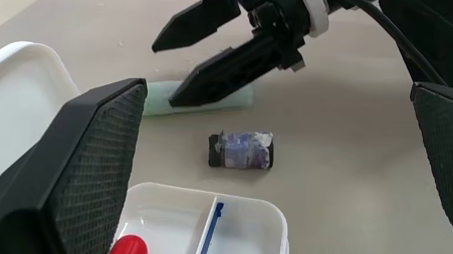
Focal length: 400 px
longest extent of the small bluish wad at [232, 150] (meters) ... 0.040
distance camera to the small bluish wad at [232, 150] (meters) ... 0.246
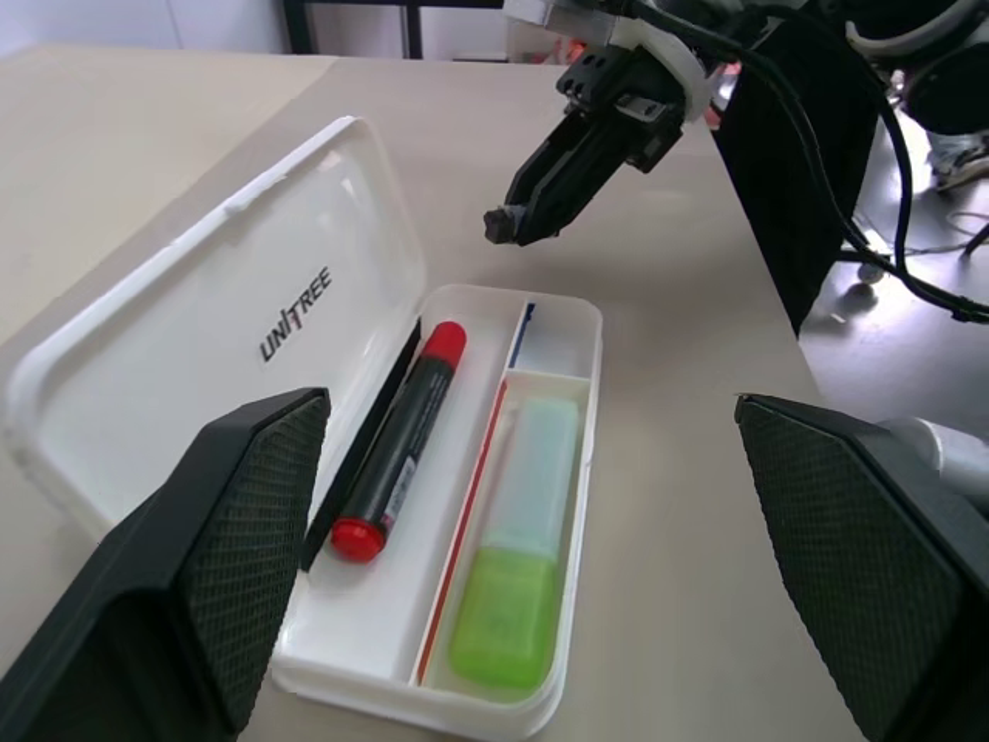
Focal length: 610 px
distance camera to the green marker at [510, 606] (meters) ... 0.183
